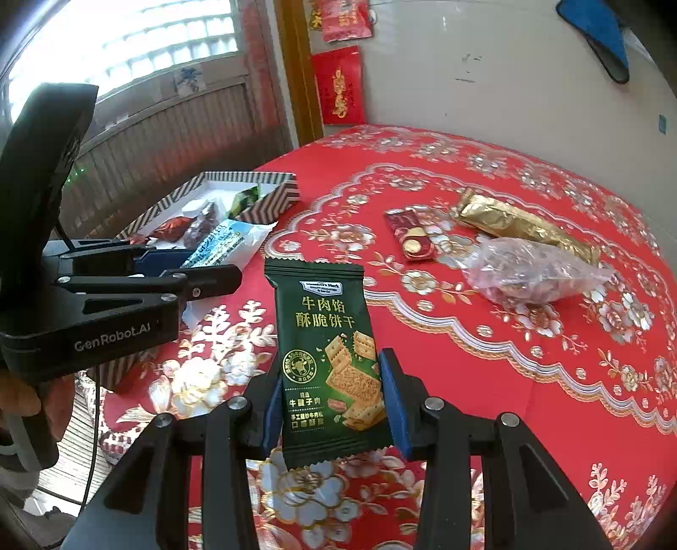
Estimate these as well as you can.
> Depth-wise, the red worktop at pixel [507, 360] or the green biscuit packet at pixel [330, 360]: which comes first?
the green biscuit packet
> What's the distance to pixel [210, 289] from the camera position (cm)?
13.0 centimeters
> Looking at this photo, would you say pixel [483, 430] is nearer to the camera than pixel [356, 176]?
yes
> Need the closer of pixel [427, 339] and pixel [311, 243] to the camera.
pixel [427, 339]
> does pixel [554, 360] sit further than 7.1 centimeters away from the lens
yes
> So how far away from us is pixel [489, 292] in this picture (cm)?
17.8 centimeters
